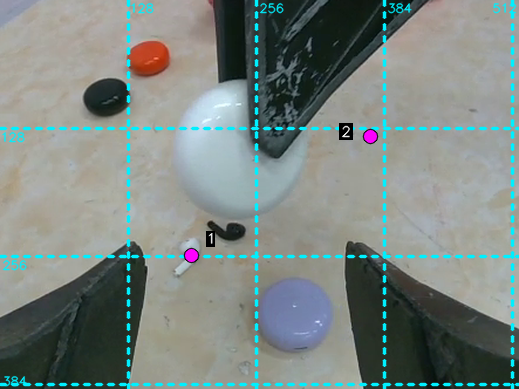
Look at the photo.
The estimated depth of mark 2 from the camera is 42.5 centimeters.
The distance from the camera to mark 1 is 35.0 centimeters.
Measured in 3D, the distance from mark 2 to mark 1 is 19.9 centimeters.
